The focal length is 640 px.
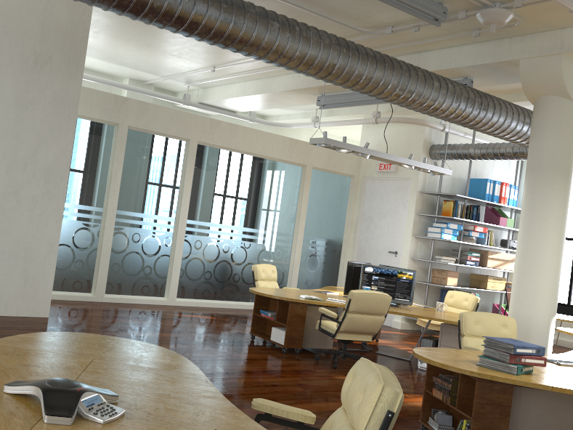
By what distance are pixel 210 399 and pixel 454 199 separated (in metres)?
11.7

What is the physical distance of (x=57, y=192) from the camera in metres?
8.35

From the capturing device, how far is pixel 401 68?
782 cm

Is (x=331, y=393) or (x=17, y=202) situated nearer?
(x=331, y=393)

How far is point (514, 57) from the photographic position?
868 centimetres

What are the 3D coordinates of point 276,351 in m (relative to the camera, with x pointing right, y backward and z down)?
(-0.15, -8.69, 1.82)

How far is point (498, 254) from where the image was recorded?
14.4m

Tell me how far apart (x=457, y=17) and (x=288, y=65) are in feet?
7.84

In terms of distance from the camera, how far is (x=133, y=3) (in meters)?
5.47

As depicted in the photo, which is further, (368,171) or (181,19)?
(368,171)

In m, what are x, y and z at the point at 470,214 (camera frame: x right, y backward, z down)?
(3.67, -13.90, -0.02)

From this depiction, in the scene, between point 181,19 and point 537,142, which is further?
point 537,142

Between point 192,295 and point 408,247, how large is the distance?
4504mm

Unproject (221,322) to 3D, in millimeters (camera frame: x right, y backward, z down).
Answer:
(-1066, -10506, 1745)

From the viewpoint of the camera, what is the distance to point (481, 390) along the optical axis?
5.22 m

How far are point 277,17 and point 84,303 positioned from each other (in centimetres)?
584

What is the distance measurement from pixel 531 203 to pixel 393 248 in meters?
5.28

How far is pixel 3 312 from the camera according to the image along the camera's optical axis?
7961mm

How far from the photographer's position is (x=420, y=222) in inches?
537

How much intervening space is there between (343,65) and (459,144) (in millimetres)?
6653

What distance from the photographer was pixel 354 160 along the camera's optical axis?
14.5 m

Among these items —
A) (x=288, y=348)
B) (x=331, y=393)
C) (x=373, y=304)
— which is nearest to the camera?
(x=331, y=393)

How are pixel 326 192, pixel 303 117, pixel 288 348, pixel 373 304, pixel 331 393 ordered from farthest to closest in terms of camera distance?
pixel 303 117 → pixel 326 192 → pixel 288 348 → pixel 373 304 → pixel 331 393
